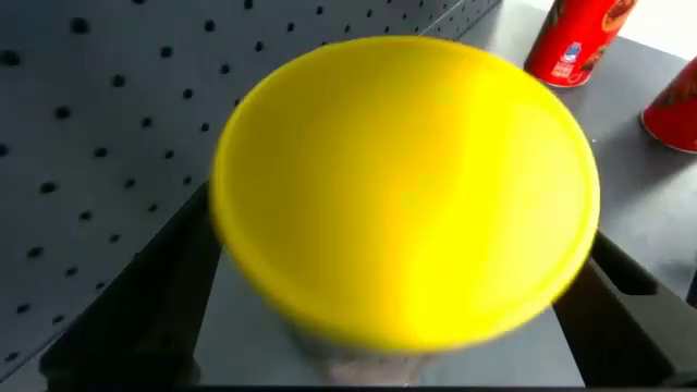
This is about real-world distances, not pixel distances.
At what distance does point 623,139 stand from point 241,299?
1.242 ft

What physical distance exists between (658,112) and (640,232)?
12.4 cm

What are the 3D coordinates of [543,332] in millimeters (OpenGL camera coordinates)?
(134, -87, -243)

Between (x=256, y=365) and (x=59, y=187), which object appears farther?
(x=256, y=365)

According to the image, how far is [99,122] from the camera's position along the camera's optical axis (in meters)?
0.17

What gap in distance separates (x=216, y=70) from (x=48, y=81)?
8.2 centimetres

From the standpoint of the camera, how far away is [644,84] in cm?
38.7

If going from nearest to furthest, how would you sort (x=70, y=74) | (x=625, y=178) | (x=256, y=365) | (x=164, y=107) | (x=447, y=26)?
1. (x=70, y=74)
2. (x=164, y=107)
3. (x=256, y=365)
4. (x=625, y=178)
5. (x=447, y=26)

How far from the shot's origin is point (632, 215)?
0.963 feet

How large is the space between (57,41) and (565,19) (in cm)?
36.2

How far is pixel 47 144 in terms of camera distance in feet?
0.52

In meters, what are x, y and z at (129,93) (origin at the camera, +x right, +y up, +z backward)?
(-0.108, 0.055, -0.175)

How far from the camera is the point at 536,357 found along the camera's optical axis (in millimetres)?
235

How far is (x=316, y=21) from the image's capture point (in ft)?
0.83

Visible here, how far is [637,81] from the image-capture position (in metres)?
0.39

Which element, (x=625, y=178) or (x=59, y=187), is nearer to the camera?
(x=59, y=187)

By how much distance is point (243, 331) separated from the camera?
9.98 inches

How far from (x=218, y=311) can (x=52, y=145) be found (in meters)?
0.15

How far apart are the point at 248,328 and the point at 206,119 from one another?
5.76 inches

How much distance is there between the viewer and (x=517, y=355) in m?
0.24

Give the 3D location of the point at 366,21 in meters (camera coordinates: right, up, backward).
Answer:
(0.016, 0.156, -0.302)

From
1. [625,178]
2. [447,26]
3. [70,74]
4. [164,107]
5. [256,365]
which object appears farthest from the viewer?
[447,26]
